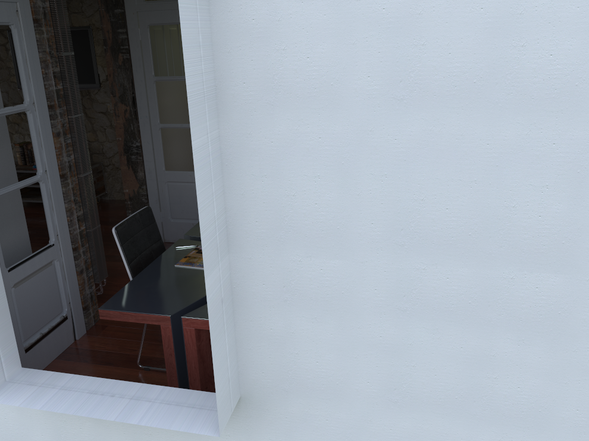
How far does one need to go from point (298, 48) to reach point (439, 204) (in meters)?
0.62

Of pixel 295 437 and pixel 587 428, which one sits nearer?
pixel 587 428

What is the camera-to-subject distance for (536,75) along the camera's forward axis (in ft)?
4.51

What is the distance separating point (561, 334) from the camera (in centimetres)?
161

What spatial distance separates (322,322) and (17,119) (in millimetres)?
6246

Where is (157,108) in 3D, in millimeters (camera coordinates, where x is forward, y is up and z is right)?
(4789, 1032, -1263)

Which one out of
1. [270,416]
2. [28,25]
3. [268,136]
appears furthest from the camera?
[28,25]

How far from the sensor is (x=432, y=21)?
4.55 ft

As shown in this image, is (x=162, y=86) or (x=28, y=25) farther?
(x=162, y=86)

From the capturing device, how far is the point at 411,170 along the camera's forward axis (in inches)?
60.6

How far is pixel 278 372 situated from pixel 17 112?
2207mm

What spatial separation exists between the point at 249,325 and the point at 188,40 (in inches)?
38.6

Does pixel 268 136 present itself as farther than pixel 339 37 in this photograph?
Yes

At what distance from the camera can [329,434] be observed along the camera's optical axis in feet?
6.37

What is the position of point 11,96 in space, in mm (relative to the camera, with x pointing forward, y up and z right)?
(6528, 1560, -3569)

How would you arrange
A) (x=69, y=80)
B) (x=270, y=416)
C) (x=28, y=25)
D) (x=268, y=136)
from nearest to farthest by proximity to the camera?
(x=268, y=136) < (x=270, y=416) < (x=28, y=25) < (x=69, y=80)

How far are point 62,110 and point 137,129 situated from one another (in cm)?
160

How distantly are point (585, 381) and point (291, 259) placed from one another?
3.18 feet

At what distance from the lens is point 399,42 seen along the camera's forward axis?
56.1 inches

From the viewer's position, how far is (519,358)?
1.67 meters

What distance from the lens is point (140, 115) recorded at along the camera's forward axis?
482 centimetres

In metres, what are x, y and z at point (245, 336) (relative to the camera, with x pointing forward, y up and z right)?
(1.88, -0.41, -0.17)

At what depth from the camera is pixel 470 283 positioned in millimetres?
1619
